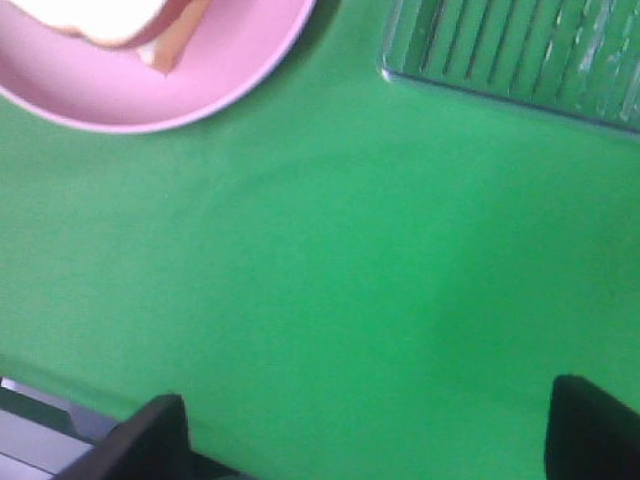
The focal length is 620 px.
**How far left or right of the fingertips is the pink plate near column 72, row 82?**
left: 13.9cm

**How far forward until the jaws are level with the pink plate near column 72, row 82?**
23.1cm

